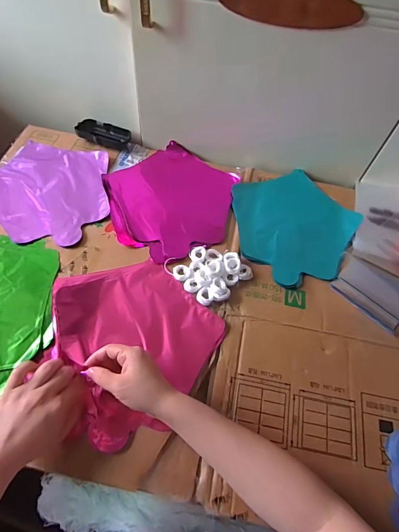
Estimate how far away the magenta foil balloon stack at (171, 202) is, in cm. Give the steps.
Endpoints: (103, 181), (239, 181)
Real size: about 25.3 cm
Size in the image = 239 - 103 = 136 px
Focal length: about 330 px
Depth = focal length * real size / size in the image = 330 * 25.3 / 136 = 61.4 cm
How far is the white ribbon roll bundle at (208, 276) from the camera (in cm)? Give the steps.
Endpoints: (190, 293), (236, 252)
Real size: about 10.0 cm
Size in the image = sqrt((236 - 190)^2 + (293 - 252)^2) = 62 px
Depth = focal length * real size / size in the image = 330 * 10.0 / 62 = 53.2 cm
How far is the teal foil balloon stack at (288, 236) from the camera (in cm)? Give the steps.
Endpoints: (234, 217), (362, 217)
Real size: about 23.1 cm
Size in the image = 362 - 234 = 128 px
Depth = focal length * real size / size in the image = 330 * 23.1 / 128 = 59.6 cm
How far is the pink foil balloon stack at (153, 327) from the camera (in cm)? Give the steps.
Endpoints: (119, 268), (119, 450)
Real size: about 26.0 cm
Size in the image = 450 - 268 = 182 px
Depth = focal length * real size / size in the image = 330 * 26.0 / 182 = 47.1 cm
